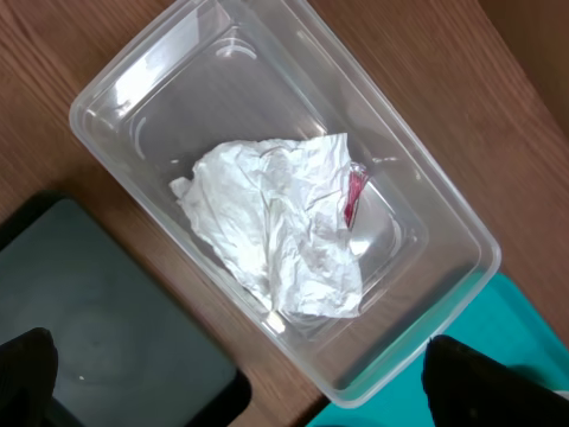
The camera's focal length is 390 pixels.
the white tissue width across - 0.132m
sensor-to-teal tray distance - 0.438m
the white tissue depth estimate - 0.339m
